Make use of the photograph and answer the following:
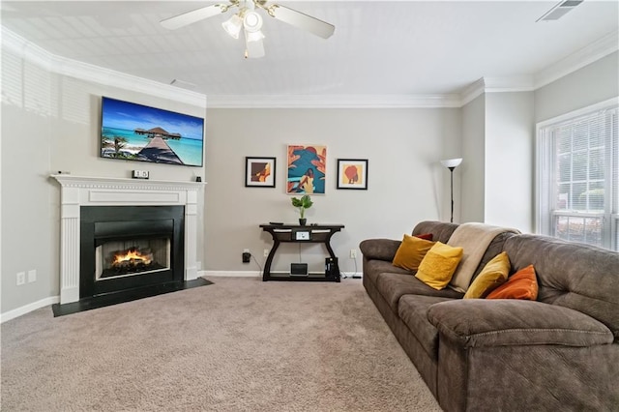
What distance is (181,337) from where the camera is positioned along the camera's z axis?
224cm

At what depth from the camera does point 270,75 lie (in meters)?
3.40

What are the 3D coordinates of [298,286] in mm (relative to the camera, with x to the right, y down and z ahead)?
(-145, 1054, 3582)

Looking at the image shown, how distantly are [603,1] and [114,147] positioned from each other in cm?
482

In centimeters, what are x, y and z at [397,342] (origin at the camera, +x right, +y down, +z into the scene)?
(69, 107, 215)

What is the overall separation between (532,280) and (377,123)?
3.02m

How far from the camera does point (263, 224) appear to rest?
394cm

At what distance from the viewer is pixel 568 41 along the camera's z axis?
2594 millimetres

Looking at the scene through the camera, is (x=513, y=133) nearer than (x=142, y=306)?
No

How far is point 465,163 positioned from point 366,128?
58.6 inches

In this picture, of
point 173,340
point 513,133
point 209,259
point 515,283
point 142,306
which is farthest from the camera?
point 209,259

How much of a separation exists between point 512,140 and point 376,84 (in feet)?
5.98

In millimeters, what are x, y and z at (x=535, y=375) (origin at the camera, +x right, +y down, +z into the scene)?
(998, 750, 1213)

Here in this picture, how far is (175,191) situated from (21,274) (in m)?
1.68

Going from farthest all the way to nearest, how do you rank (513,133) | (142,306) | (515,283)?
(513,133) → (142,306) → (515,283)

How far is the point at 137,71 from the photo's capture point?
3.28 meters

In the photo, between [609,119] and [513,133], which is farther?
[513,133]

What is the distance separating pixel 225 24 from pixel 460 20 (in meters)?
1.94

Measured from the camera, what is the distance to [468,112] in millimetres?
3824

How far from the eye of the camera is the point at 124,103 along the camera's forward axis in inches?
132

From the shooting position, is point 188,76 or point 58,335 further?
point 188,76

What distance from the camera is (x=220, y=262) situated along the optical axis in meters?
4.09

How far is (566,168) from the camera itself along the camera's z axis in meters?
3.03
